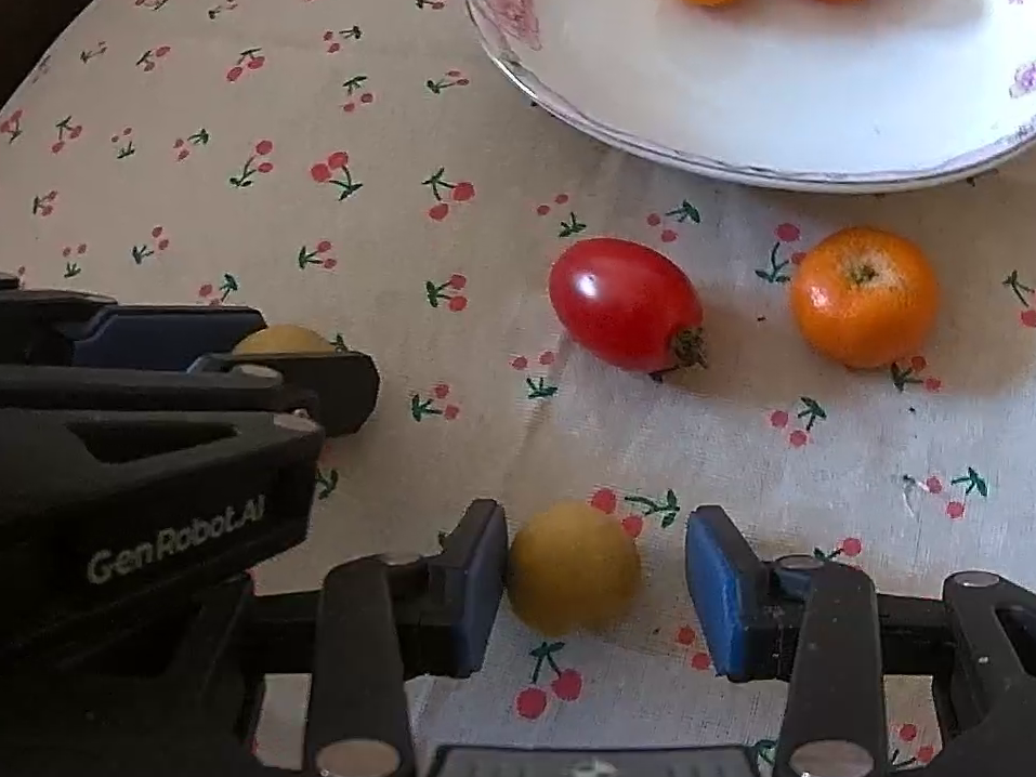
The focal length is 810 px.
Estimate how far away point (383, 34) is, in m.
0.257
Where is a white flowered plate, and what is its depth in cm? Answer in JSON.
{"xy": [749, 92], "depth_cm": 22.3}
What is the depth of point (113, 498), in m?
0.076
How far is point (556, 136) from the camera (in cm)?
22.9
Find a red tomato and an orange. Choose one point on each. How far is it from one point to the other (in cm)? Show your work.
Red tomato: at (625, 303), depth ≈ 17.6 cm
Orange: at (865, 295), depth ≈ 17.2 cm
Gap across the image ≈ 5.4 cm
Depth gap = 17.6 - 17.2 = 0.4 cm
Straight-line distance = √(gap across the image² + depth gap²) = √(5.4² + 0.4²) = 5.4 cm
